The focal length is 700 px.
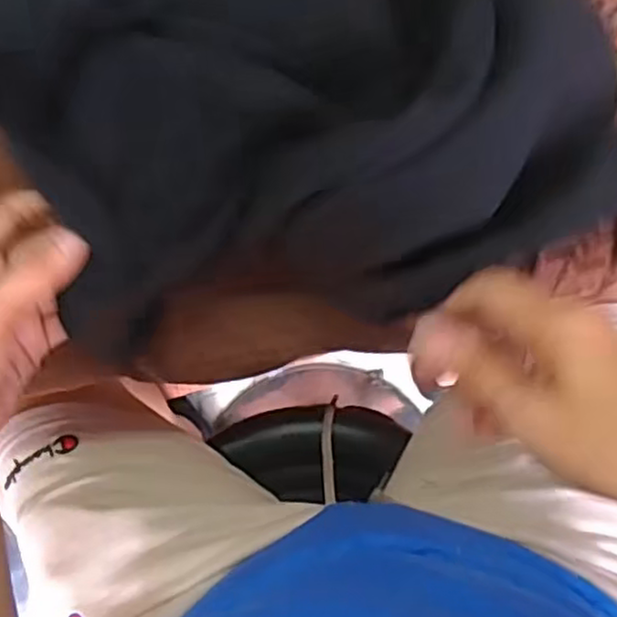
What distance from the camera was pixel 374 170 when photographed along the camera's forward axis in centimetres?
33.3

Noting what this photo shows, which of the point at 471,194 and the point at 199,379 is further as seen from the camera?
the point at 199,379

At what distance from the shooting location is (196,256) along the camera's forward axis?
13.94 inches

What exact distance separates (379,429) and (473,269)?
0.280m

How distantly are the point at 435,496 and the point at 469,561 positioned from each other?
0.293 feet

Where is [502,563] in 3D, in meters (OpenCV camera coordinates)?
(0.119, 0.162, 0.440)

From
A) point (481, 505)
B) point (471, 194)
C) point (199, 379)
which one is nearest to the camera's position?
point (471, 194)

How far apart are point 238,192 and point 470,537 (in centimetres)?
28.8

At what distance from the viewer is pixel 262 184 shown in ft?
1.148

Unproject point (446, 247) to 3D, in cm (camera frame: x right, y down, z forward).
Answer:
(6.1, -2.5, 34.0)

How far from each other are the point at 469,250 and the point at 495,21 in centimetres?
9.9

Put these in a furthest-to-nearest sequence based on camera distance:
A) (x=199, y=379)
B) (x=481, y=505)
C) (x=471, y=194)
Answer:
(x=481, y=505) > (x=199, y=379) > (x=471, y=194)

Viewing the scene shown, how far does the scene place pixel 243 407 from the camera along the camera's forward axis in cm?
107.3

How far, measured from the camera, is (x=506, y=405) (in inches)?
12.20

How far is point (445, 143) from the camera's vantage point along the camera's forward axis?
333mm

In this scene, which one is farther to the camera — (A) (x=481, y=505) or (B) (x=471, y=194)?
(A) (x=481, y=505)

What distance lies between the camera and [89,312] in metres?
0.342

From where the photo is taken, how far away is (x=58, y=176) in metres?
0.319

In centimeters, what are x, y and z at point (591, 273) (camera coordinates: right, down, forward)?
(16.2, -1.6, 44.0)

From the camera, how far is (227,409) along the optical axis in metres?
1.067

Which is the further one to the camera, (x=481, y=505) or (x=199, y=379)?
(x=481, y=505)

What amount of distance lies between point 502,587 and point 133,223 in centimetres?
28.3

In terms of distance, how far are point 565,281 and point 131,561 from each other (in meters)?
0.347
